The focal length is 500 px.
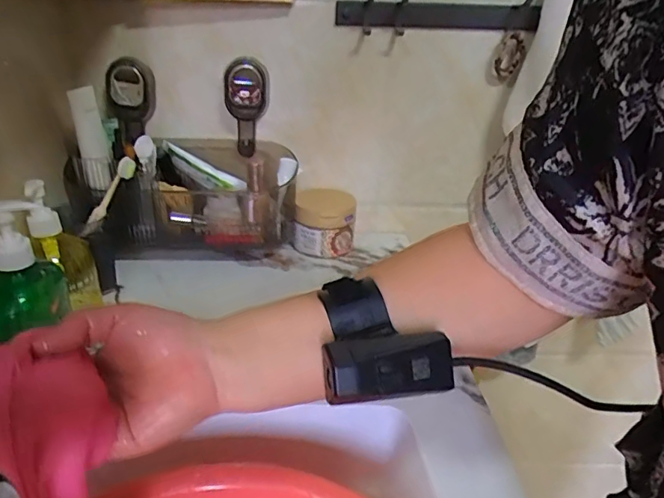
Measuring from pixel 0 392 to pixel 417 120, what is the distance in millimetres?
667

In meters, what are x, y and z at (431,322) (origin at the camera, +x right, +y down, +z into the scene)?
(0.060, 0.045, 0.307)

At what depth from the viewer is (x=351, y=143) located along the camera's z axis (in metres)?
0.788

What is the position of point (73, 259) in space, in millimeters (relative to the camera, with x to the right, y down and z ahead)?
(-313, 13, 591)

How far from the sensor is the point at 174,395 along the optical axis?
0.913 feet

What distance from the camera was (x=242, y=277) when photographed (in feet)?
2.330

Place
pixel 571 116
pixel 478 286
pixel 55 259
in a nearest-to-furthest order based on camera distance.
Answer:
pixel 571 116, pixel 478 286, pixel 55 259

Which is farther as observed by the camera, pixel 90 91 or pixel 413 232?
pixel 413 232

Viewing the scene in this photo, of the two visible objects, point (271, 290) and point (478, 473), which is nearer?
point (478, 473)

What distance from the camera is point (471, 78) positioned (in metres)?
0.732

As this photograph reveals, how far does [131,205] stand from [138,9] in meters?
0.276

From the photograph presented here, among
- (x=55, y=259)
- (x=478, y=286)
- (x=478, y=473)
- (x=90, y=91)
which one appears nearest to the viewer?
(x=478, y=286)

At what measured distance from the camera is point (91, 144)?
0.708 m

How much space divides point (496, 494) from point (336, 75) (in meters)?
0.560

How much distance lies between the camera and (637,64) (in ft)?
0.707

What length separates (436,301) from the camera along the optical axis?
313 mm

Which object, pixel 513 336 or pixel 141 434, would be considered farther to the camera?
pixel 513 336

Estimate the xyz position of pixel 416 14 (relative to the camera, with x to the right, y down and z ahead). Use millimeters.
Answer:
(115, -319, 687)

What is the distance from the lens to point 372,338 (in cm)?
28.6

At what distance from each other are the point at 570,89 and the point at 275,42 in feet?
1.751

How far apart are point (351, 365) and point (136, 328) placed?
135 millimetres

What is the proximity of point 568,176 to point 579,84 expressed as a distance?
1.76 inches

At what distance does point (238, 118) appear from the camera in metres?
0.734
